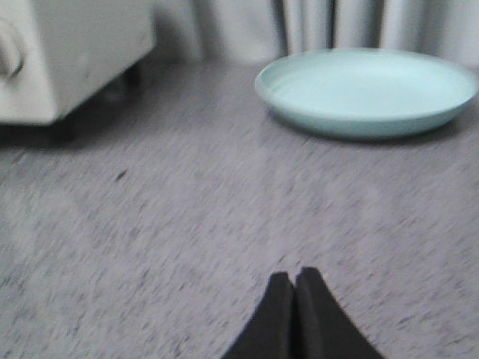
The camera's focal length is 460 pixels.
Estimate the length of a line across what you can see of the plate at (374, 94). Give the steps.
Actual size ≈ 19.5 cm
Opposite edges: (259, 94), (475, 94)
Apparent size = 475 − 259 = 216 px
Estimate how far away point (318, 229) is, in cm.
27.1
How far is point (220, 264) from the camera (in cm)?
24.3
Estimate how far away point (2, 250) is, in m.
0.253
